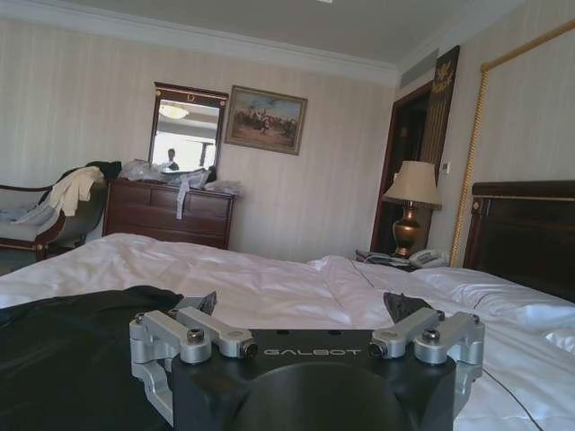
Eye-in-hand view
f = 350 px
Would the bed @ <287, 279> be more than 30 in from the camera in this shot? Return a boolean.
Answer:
true
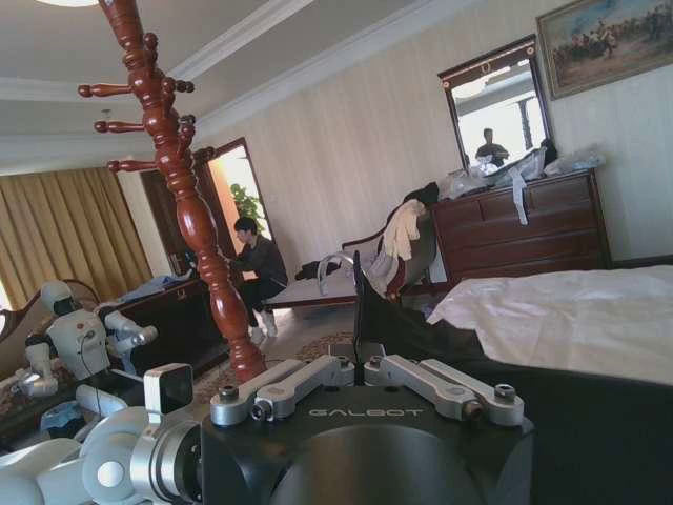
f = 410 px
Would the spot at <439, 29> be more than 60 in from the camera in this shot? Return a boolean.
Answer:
true
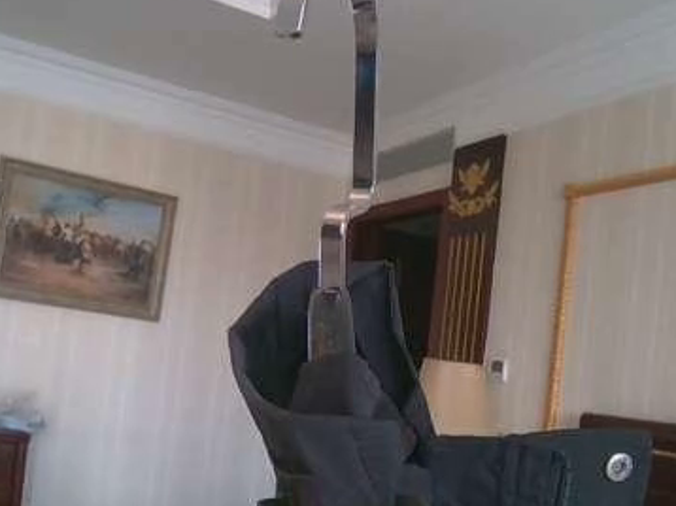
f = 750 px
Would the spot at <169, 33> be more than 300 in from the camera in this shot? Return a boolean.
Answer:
false
